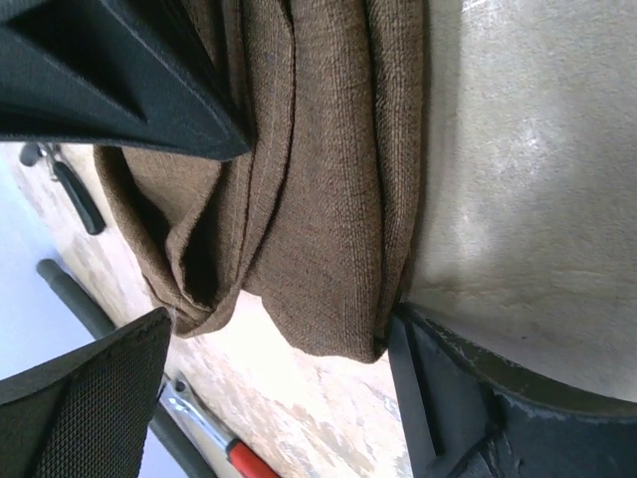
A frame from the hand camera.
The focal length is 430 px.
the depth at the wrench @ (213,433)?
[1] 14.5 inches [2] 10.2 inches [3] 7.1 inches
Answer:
[1] 14.5 inches
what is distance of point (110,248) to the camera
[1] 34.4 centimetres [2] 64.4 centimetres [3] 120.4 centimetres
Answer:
[1] 34.4 centimetres
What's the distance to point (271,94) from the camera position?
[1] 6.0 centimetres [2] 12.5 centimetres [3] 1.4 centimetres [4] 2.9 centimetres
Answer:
[2] 12.5 centimetres
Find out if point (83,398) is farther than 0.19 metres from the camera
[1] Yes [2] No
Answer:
[2] No
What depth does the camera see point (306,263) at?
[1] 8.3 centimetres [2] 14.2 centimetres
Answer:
[2] 14.2 centimetres
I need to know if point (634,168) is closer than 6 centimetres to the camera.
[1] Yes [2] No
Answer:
[2] No
